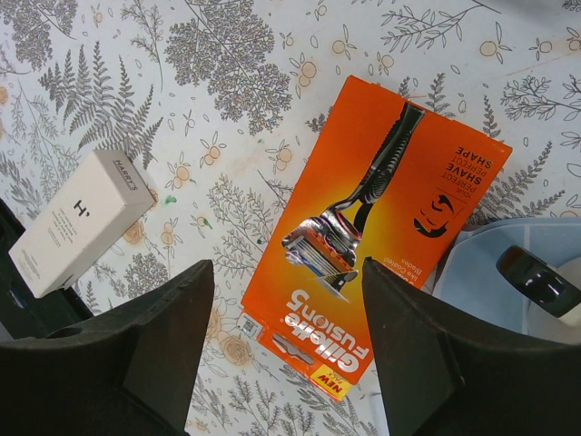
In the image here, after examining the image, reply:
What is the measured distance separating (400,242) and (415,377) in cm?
13.5

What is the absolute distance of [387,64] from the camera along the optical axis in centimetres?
22.2

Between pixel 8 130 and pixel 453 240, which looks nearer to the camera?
pixel 453 240

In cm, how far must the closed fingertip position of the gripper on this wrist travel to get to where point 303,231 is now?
9.0

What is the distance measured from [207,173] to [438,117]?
176mm

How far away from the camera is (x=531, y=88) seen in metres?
0.196

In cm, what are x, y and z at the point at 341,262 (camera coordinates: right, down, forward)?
(3.3, 2.6, 23.1)

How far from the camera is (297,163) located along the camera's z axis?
256 mm

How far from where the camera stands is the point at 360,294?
229 millimetres

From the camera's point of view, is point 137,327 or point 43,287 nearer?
point 137,327

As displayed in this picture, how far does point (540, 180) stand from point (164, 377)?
21.6cm

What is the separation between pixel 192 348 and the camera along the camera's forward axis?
0.117 m

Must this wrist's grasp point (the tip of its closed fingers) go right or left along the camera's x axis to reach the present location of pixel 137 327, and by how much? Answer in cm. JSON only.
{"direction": "left", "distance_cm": 3.3}

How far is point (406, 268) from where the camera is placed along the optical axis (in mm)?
214

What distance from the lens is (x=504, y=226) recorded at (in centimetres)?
20.8

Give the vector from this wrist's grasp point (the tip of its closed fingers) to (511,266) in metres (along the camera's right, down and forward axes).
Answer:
(0.099, 0.001, 0.007)

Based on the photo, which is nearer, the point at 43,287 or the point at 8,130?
the point at 43,287

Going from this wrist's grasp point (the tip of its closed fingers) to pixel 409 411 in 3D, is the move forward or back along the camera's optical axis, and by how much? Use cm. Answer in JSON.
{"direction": "back", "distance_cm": 5.9}

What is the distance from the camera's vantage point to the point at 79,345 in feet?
0.201

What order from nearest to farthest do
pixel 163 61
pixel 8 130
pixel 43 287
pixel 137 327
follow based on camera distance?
pixel 137 327 → pixel 163 61 → pixel 43 287 → pixel 8 130

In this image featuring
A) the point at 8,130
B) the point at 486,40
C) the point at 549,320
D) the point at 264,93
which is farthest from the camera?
the point at 8,130

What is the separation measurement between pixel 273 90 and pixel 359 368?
20.1 centimetres

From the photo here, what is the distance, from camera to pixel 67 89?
1.096 ft

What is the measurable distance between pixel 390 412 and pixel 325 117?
187 millimetres

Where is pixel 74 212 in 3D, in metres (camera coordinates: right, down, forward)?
(-0.186, -0.009, 0.305)

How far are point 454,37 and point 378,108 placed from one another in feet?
0.201

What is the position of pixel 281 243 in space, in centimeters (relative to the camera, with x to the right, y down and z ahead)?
(-0.6, 1.5, 24.5)
